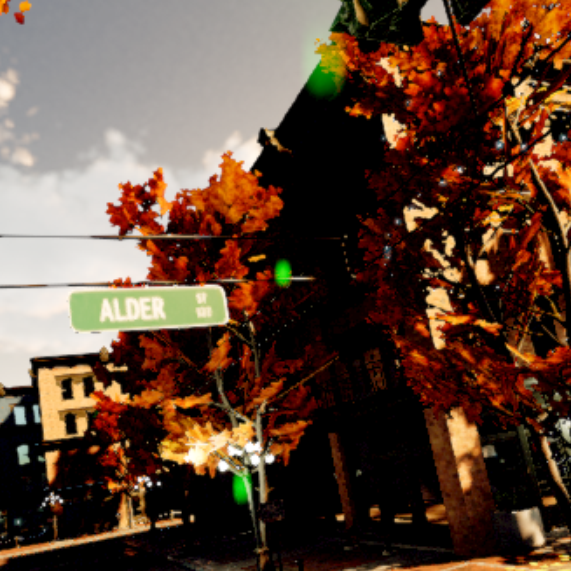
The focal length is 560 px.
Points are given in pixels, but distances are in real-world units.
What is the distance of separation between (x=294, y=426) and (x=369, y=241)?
14.8 ft

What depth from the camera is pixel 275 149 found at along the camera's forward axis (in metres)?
20.6

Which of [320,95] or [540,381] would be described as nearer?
[540,381]

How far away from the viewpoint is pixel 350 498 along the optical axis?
1690cm

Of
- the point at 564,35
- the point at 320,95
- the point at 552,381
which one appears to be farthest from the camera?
the point at 320,95

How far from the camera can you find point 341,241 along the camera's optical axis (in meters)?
7.56

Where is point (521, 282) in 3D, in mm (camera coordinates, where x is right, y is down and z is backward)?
(4444, 23, -10875)

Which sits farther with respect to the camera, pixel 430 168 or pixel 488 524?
pixel 488 524

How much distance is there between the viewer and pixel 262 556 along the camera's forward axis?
41.8ft

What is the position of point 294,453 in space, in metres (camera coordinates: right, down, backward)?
(0.31, 6.44, -20.50)

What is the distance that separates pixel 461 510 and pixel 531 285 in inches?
209

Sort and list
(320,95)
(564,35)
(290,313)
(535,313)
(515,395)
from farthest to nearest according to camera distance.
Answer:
(320,95)
(290,313)
(535,313)
(564,35)
(515,395)

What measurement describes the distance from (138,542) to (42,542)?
21.5 m

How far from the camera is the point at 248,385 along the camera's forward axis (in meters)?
15.2

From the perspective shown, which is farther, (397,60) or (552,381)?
(397,60)

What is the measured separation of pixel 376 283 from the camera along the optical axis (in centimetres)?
1207

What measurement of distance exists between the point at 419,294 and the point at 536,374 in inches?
123

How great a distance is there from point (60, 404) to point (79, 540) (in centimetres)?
1257

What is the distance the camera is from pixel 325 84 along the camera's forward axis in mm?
17813

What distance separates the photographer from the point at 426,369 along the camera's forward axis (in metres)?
10.9

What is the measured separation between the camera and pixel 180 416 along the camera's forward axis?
15.8m

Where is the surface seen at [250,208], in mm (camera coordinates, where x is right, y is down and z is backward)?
(-972, -1941, -15478)

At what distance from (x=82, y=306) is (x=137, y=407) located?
16816 mm
